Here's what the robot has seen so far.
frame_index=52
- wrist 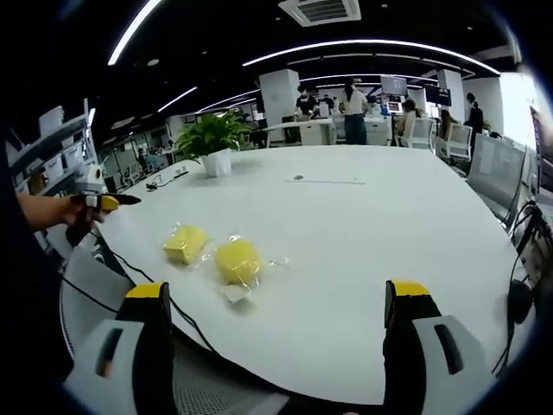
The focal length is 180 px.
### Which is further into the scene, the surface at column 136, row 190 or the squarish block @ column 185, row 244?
surface at column 136, row 190

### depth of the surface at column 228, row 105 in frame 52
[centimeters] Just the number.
535.5

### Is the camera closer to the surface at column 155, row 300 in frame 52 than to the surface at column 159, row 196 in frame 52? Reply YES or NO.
YES

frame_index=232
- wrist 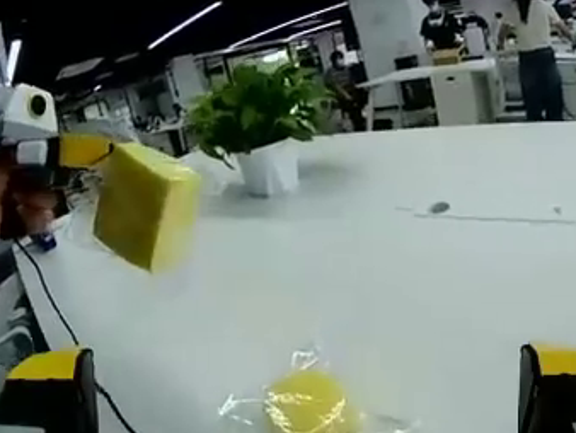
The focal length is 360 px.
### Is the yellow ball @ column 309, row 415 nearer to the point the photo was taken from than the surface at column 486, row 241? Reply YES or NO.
YES

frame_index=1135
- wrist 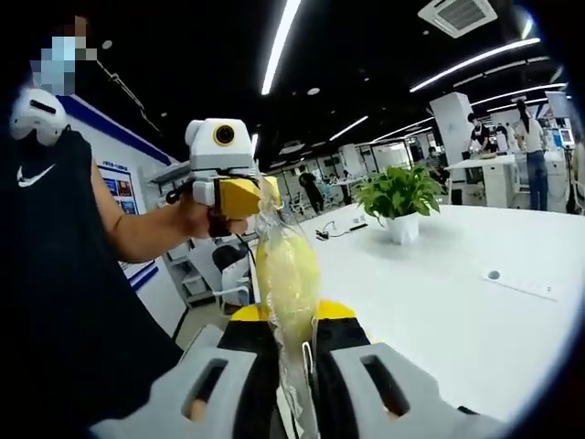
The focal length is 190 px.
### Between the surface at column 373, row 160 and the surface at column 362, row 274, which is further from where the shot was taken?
surface at column 373, row 160

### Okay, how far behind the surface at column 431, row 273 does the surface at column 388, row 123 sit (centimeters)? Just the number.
439.2

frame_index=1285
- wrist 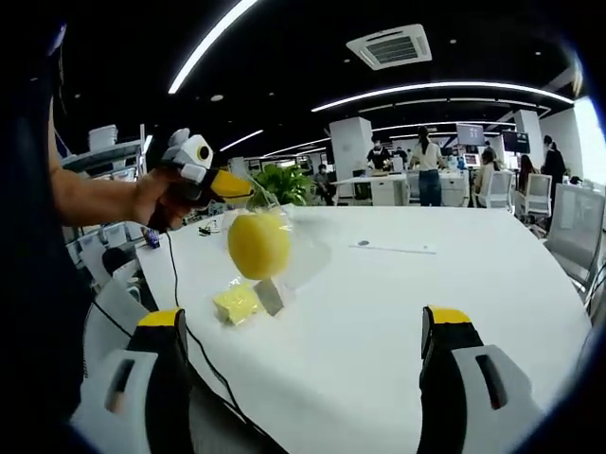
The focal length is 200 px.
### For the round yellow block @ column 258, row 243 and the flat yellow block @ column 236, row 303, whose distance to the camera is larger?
flat yellow block

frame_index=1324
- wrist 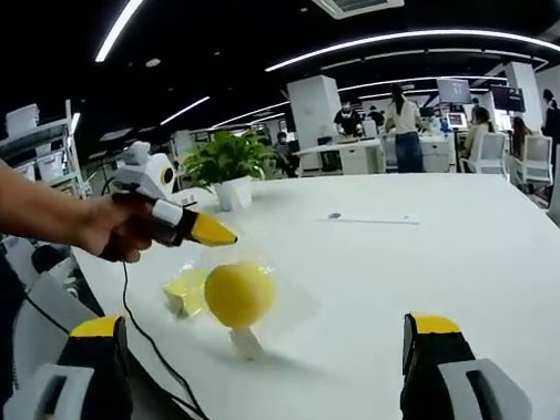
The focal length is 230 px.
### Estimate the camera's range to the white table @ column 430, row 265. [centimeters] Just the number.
35.7

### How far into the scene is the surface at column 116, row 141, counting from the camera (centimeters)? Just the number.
473.8

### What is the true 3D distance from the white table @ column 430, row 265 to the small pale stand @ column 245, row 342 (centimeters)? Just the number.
34.3

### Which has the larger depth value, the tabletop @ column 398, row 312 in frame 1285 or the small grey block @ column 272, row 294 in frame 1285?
tabletop

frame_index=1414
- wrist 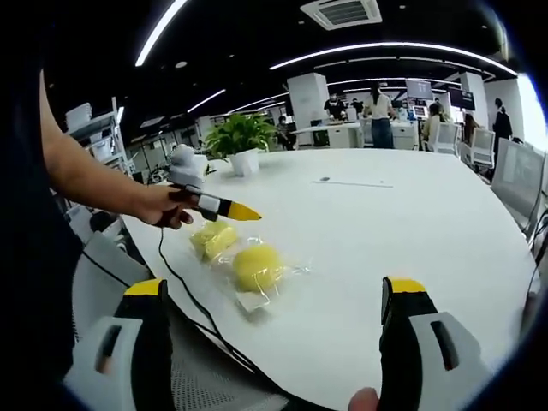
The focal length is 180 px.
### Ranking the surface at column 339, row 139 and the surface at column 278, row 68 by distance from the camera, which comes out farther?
surface at column 278, row 68

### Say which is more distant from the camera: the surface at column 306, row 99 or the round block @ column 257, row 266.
surface at column 306, row 99

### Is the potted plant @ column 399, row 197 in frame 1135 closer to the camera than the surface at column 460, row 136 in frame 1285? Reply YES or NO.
YES

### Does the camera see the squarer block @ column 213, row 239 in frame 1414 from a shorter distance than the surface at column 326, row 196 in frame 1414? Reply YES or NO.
YES

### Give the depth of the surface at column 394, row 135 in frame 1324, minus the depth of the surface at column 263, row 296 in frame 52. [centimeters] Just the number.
219.3

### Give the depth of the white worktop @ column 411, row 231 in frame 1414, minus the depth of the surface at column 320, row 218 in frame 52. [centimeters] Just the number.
-13.6

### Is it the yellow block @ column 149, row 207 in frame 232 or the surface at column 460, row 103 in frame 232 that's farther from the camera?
surface at column 460, row 103 in frame 232

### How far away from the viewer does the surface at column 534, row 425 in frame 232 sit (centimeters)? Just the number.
6.2

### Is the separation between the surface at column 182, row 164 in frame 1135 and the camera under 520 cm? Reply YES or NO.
YES

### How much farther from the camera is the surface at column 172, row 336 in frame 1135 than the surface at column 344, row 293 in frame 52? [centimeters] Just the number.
132.5

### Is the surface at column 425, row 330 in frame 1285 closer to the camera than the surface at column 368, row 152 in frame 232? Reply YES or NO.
YES

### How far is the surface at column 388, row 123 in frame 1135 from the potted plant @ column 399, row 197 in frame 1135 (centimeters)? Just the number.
564.6

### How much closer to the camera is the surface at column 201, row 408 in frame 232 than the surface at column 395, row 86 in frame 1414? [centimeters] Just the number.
403.0

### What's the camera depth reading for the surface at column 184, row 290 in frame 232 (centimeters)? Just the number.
58.9

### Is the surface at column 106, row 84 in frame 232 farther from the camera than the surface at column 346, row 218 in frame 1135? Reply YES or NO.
YES

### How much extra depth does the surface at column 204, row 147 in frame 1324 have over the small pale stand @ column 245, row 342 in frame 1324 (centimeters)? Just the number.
63.2

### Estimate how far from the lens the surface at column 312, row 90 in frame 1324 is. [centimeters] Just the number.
493.6

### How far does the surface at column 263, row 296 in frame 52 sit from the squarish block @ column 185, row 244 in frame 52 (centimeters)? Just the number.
21.0

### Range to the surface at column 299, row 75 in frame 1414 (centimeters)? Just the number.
441.1

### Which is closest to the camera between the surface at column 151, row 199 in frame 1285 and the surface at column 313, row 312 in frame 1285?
surface at column 151, row 199 in frame 1285

